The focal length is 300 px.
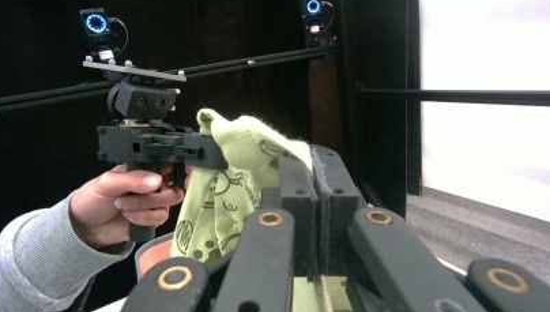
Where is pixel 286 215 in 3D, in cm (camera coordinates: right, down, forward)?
(0.3, 1.5, 7.3)

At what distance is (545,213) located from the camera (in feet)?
4.56

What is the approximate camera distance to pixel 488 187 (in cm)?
157.8

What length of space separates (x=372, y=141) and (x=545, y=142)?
0.74 meters

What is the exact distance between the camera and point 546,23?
1169 millimetres

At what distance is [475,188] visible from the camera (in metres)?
1.64

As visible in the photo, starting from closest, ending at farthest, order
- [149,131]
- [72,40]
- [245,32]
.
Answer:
[149,131], [72,40], [245,32]

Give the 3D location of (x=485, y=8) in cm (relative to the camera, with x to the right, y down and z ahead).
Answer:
(95.9, -67.1, 132.2)

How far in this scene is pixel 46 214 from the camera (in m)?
0.28

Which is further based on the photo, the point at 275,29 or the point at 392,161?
the point at 392,161

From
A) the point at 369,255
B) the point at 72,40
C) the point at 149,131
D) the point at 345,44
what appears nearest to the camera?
the point at 369,255

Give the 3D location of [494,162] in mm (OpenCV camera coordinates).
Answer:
(1140, 35, 1510)

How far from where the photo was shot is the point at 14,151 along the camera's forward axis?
948 mm

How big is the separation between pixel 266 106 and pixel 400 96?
599 millimetres

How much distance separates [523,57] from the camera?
4.147ft

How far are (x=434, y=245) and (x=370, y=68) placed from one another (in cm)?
94.0

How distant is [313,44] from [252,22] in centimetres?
30.6

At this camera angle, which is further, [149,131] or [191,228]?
[149,131]

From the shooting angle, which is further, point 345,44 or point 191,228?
point 345,44

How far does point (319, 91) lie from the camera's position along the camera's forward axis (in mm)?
1509

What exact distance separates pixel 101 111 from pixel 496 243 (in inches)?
71.86

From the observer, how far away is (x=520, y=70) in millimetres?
1287

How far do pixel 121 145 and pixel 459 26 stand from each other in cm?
170.3
